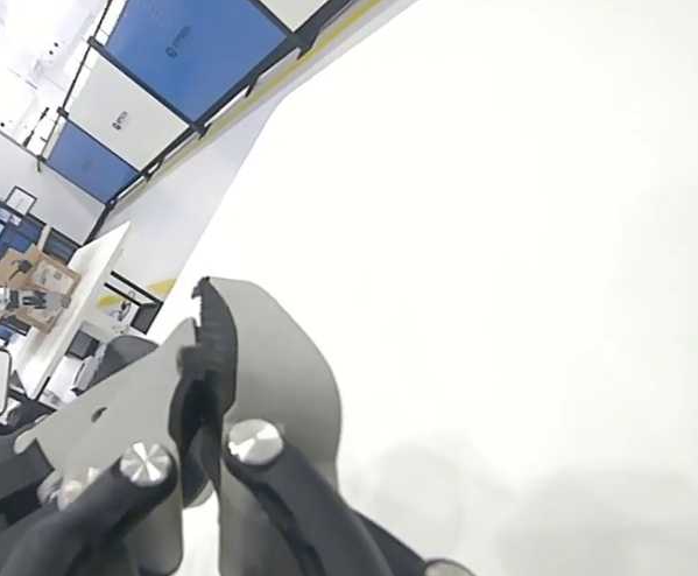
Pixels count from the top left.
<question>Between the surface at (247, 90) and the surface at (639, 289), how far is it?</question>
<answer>360.3 centimeters</answer>
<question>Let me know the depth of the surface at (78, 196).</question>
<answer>458.5 centimeters</answer>
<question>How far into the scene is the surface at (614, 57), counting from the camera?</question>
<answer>29.0 centimeters</answer>
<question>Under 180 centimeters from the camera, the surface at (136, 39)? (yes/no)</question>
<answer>no</answer>
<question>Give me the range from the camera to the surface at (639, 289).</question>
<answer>21.3 centimeters</answer>
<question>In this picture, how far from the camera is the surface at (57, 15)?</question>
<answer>500.0 centimeters</answer>
